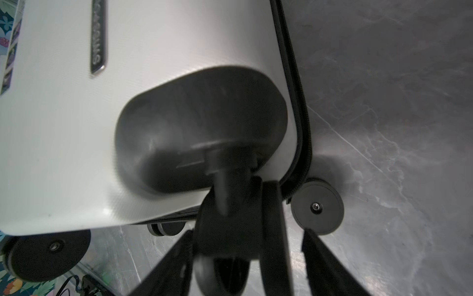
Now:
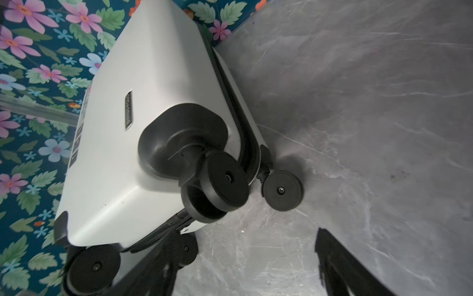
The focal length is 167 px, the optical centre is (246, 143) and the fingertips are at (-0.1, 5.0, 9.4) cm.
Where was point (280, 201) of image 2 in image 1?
[312, 220]
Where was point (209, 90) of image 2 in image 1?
[266, 35]
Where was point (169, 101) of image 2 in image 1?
[202, 54]
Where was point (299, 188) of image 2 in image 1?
[342, 212]
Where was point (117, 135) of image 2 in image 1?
[75, 78]
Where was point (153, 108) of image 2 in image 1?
[159, 52]
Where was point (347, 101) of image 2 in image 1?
[449, 112]
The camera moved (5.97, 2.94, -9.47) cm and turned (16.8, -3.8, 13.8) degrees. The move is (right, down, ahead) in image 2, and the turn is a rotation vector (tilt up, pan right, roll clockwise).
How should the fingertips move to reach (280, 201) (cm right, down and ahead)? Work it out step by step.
Same point in image 1: (312, 220)
Lens distortion: small
With the camera's turn undone = (312, 220) rotated by (-16.8, 3.8, -13.8) degrees = (367, 269)
Shift in x = 367 − 280 = 87 px
Pixels from centre = 367 − 246 = 121 px
Depth = (focal length × move right − pixels from centre × move ahead) / shift = (167 × 5.97 − 121 × (-9.47)) / 87 = (996.99 − (-1145.87)) / 87 = 2142.86 / 87 = 24.6 cm
Right of the camera ≈ 5.0 cm
Down from the camera ≈ 8.0 cm
From the fingertips = (right, down, depth) − fingertips = (5.0, 8.0, 24.6) − (-0.1, 5.0, 9.4) = (5.1, 3.0, 15.2) cm
Between the fingers? no
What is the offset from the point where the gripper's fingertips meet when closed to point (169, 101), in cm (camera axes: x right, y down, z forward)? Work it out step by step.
Same point in image 1: (202, 54)
Lens distortion: small
With the camera's turn undone = (202, 54) rotated by (-16.8, 3.8, -13.8) degrees = (205, 120)
Shift in x = 205 − 169 = 36 px
Pixels from centre = 205 − 246 = -41 px
Depth = (focal length × move right − pixels from centre × move ahead) / shift = (167 × 5.97 − (-41) × (-9.47)) / 36 = (996.99 − 388.27) / 36 = 608.72 / 36 = 16.9 cm
Right of the camera ≈ -7.9 cm
Down from the camera ≈ -4.0 cm
From the fingertips = (right, down, depth) − fingertips = (-7.9, -4.0, 16.9) − (-0.1, 5.0, 9.4) = (-7.8, -9.0, 7.5) cm
Between the fingers? no
